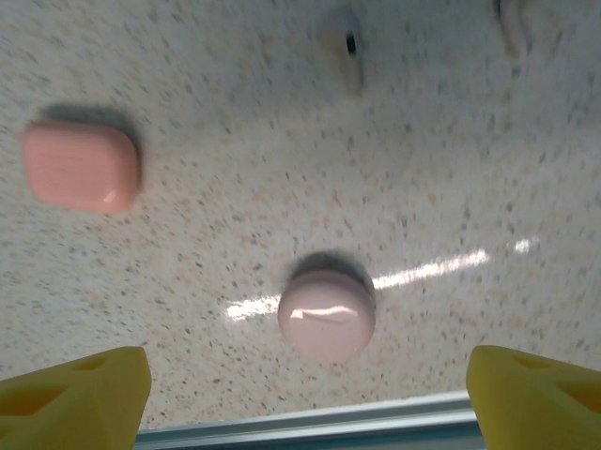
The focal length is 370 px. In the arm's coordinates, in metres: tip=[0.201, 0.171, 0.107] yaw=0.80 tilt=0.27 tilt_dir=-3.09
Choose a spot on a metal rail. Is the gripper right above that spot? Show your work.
Metal rail: at (310, 427)
Going straight down, the gripper lands at: (344, 245)
Gap right in the image ~ -0.019 m
Gap up in the image ~ -0.119 m
Image right, in the arm's axes = (cos(yaw), sin(yaw)) = (cos(0.80), sin(0.80)) = (0.697, 0.717)
Image up, in the arm's axes = (-sin(yaw), cos(yaw)) = (-0.717, 0.697)
Move = gap right * image right + gap up * image up = -0.019 * (0.697, 0.717) + (-0.119) * (-0.717, 0.697) = (0.072, -0.097) m
Target = tip + move = (0.201, 0.171) + (0.072, -0.097) = (0.273, 0.074) m
Length of the move = sqrt(0.072**2 + (-0.097)**2) = 0.121 m
Lined up (within 0.02 m)? 0.121 >= 0.02, so no
